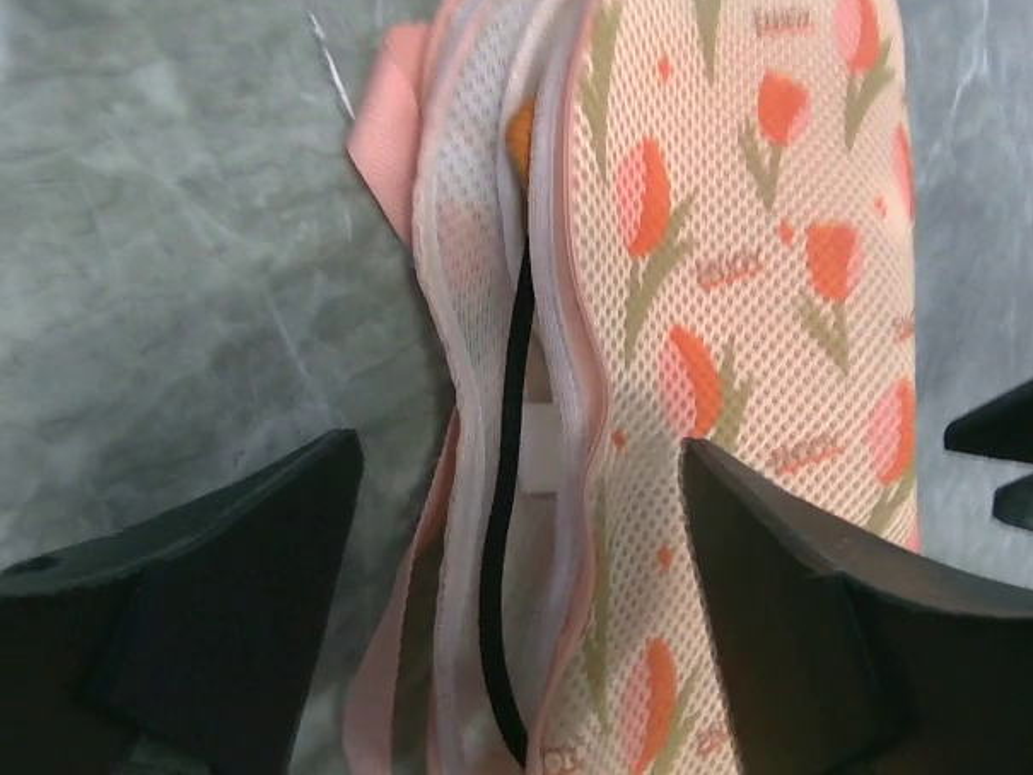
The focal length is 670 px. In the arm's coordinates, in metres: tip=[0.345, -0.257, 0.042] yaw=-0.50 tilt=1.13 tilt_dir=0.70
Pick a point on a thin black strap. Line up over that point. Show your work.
Thin black strap: pixel (507, 519)
Going straight down, the gripper lands at: (497, 448)
Gap right in the picture ≈ 0.001 m
Gap up in the picture ≈ -0.017 m
Picture right, in the arm's axes = (cos(yaw), sin(yaw)) = (cos(-0.50), sin(-0.50)) = (0.878, -0.479)
Picture up, in the arm's axes = (-sin(yaw), cos(yaw)) = (0.479, 0.878)
Move = gap right × picture right + gap up × picture up = 0.001 × (0.878, -0.479) + (-0.017) × (0.479, 0.878) = (-0.007, -0.015) m
New position = tip + move = (0.345, -0.257) + (-0.007, -0.015) = (0.338, -0.272) m
Length of the move = √((-0.007)² + (-0.015)²) = 0.017 m
Lined up before the move (within 0.02 m)? 0.017 < 0.02, so yes
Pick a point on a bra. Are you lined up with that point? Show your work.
Bra: pixel (521, 132)
Going straight down, the gripper lands at: (497, 448)
Gap right in the picture ≈ -0.008 m (as if seen from straight overhead; perspective puts the point's pixel right of the landing spot)
Gap up in the picture ≈ 0.067 m
Picture right, in the arm's axes = (cos(yaw), sin(yaw)) = (cos(-0.50), sin(-0.50)) = (0.878, -0.479)
Picture up, in the arm's axes = (-sin(yaw), cos(yaw)) = (0.479, 0.878)
Move = gap right × picture right + gap up × picture up = -0.008 × (0.878, -0.479) + 0.067 × (0.479, 0.878) = (0.025, 0.063) m
New position = tip + move = (0.345, -0.257) + (0.025, 0.063) = (0.370, -0.194) m
Length of the move = √(0.025² + 0.063²) = 0.068 m
Lined up (within 0.02 m)? 0.068 ≥ 0.02, so no
